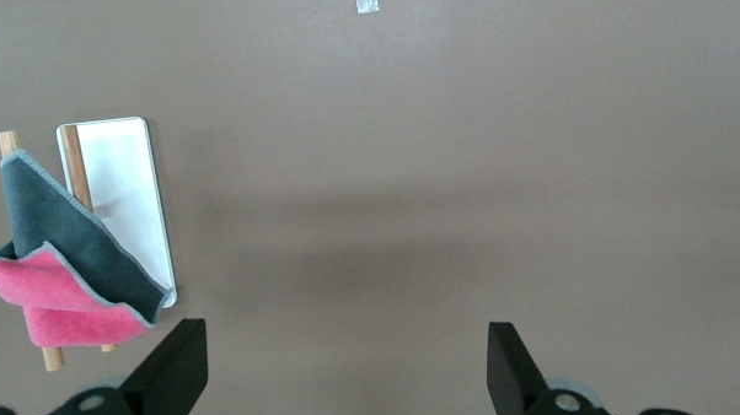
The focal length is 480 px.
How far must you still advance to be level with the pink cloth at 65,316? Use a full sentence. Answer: The along-axis distance from the fingertips to the pink cloth at 65,316 works out to 28.7 centimeters.
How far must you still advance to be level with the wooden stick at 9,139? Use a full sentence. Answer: The along-axis distance from the fingertips to the wooden stick at 9,139 works out to 27.9 centimeters.
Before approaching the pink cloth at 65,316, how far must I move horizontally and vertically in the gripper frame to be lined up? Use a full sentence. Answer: Aligning the claw with the pink cloth at 65,316 in the gripper's frame takes 29.8 centimeters left and 12.6 centimeters down.
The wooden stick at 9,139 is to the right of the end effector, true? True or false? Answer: False.
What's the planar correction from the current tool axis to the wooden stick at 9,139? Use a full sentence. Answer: The in-plane displacement from the gripper axis to the wooden stick at 9,139 amounts to 33.5 centimeters left and 4.8 centimeters up.
